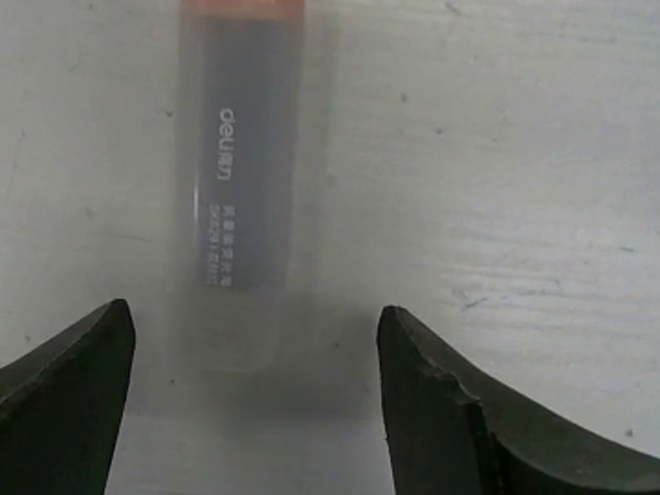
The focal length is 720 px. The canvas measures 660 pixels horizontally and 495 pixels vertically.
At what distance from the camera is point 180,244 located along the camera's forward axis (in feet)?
0.516

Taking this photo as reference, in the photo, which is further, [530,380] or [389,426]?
[530,380]

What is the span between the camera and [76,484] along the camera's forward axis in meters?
0.109

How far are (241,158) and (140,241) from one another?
0.032 m

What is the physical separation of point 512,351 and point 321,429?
0.048 metres

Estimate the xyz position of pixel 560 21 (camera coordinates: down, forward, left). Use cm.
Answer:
(-4.6, 14.8, -4.6)

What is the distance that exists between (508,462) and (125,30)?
114mm

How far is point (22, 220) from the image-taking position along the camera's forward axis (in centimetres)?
15.4

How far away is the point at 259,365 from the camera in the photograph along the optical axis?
16.5 centimetres

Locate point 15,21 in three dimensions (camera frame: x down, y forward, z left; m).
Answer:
(-0.047, 0.143, 0.065)

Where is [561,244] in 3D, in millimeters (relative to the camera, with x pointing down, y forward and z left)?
(-1, 160, -50)

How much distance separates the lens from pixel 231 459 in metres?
0.172

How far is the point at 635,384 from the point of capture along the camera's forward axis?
0.170 meters

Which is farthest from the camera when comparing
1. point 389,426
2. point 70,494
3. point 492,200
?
point 492,200

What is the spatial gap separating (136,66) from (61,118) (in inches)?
0.78

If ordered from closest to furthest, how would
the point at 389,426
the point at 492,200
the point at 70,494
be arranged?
the point at 70,494 < the point at 389,426 < the point at 492,200

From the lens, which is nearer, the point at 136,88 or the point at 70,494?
the point at 70,494

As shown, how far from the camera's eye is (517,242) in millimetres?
160

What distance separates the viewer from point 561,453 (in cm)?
7.8

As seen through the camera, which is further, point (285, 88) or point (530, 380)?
point (530, 380)

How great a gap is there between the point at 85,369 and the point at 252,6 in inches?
2.84

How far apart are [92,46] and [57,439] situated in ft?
0.272

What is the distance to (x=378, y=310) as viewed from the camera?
163 millimetres
